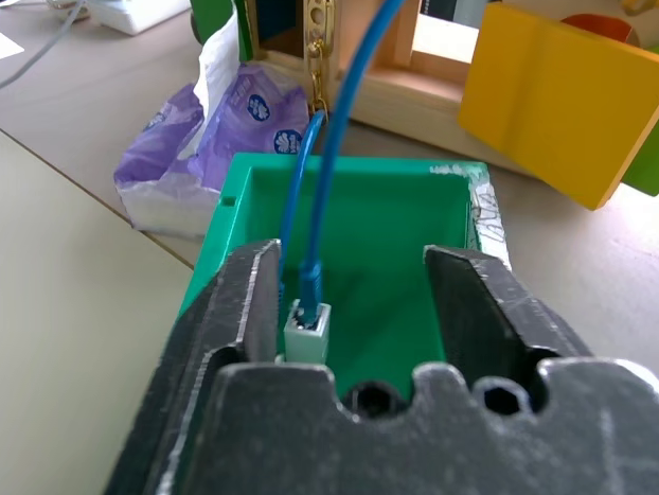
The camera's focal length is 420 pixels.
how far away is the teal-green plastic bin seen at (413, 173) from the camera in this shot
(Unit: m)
0.188

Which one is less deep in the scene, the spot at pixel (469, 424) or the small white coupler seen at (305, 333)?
spot at pixel (469, 424)

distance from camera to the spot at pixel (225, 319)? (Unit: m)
0.067

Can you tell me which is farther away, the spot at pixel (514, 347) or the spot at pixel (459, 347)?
spot at pixel (459, 347)

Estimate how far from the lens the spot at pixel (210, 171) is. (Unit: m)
0.252

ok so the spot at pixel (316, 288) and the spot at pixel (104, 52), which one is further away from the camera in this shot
spot at pixel (104, 52)

